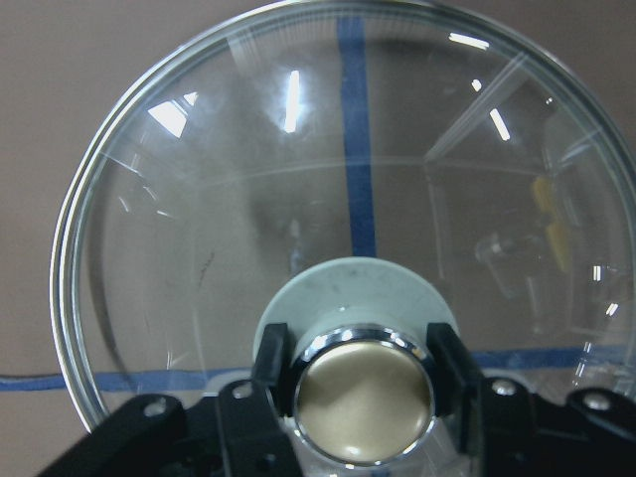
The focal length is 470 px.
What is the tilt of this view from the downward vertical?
15°.

